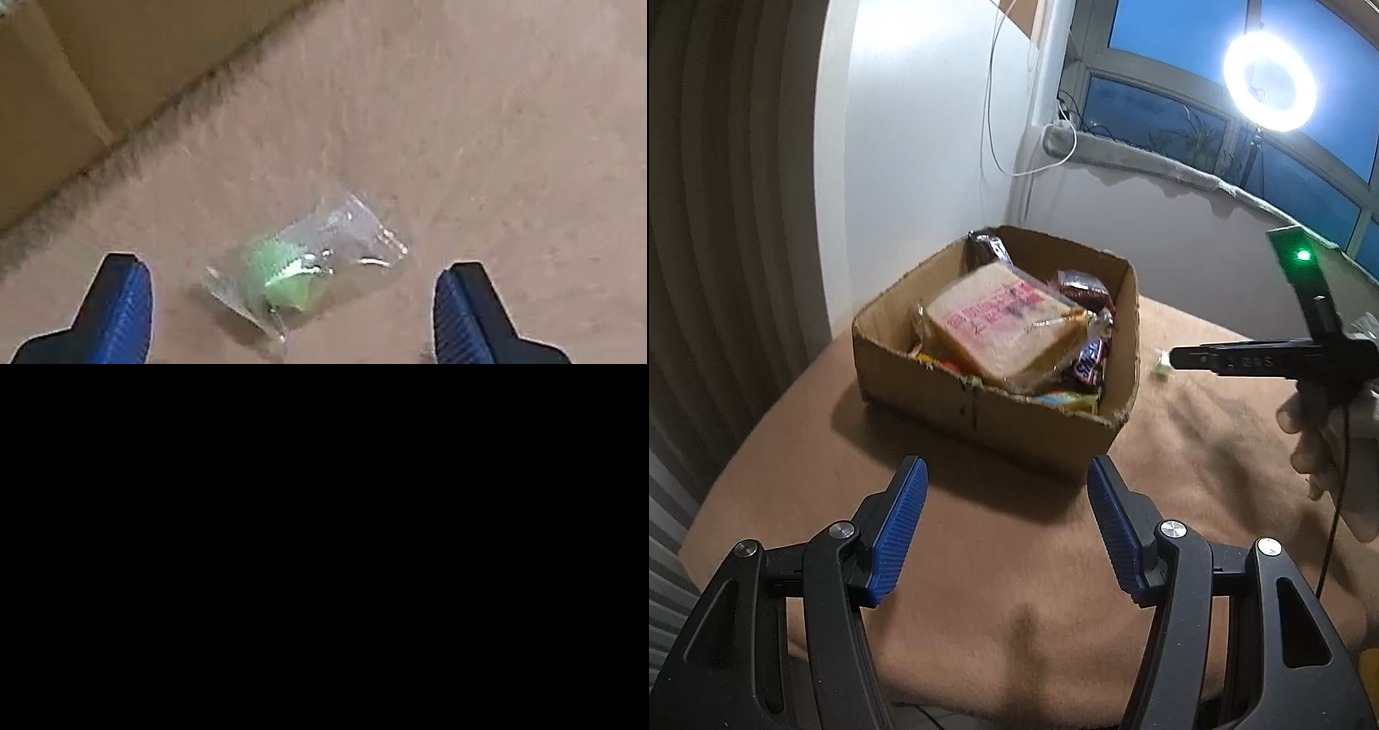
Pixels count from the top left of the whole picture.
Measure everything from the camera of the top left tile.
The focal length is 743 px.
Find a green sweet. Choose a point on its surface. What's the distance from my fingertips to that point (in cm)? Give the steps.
Where the fingertips would meet: pixel (291, 293), depth ≈ 12.9 cm
Green sweet: pixel (305, 275), depth ≈ 15.3 cm
Ahead = object depth − fingertip depth = 15.3 − 12.9 = 2.4 cm
Right of the fingertips ≈ 0.3 cm
Down from the fingertips ≈ 0.3 cm
Straight-line distance = √(ahead² + right² + down²) = √(2.4² + 0.3² + 0.3²) = 2.4 cm
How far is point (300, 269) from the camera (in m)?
0.153
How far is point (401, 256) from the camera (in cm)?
15.5
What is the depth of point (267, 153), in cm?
17.5
